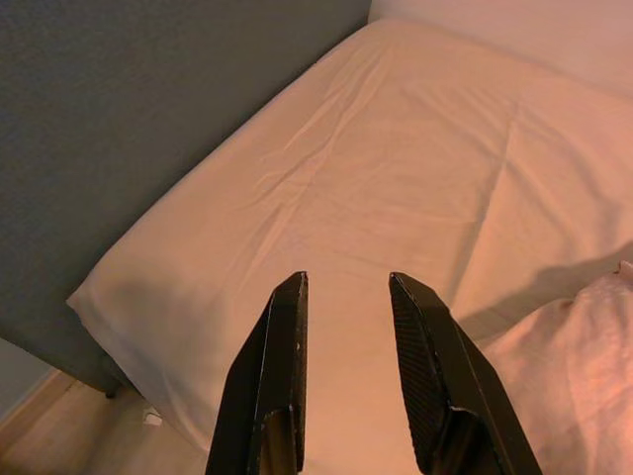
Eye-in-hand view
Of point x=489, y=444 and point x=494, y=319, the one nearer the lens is point x=489, y=444.
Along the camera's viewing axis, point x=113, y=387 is 0.76 metres out.
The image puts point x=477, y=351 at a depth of 0.08 metres.
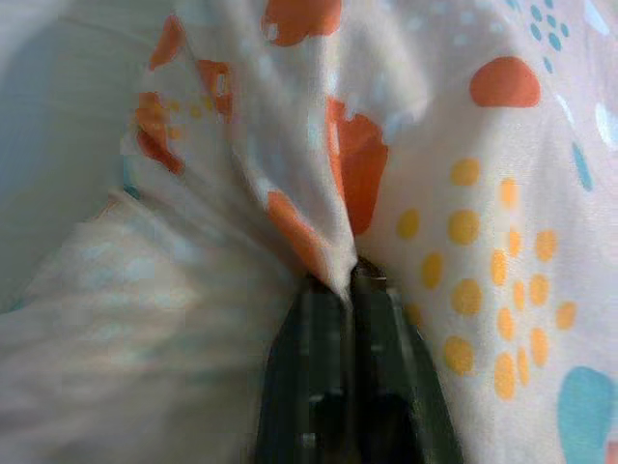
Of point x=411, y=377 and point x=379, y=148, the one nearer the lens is point x=411, y=377.
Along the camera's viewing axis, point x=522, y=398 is 0.08 metres out.
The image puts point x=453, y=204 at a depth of 0.09 metres.
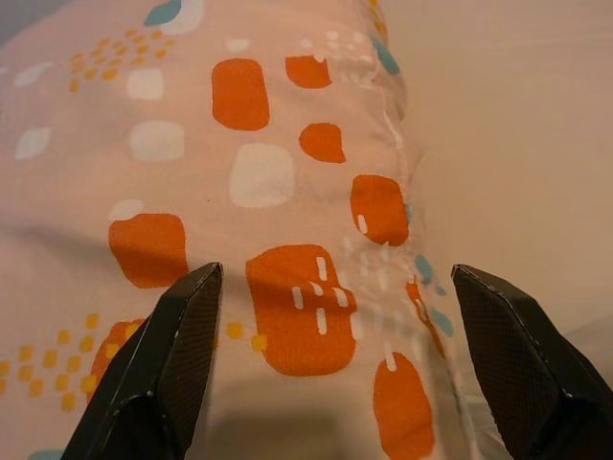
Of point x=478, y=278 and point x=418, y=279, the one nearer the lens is point x=478, y=278.
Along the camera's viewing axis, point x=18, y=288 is 0.12 metres out.
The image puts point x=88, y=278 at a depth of 0.12 metres.
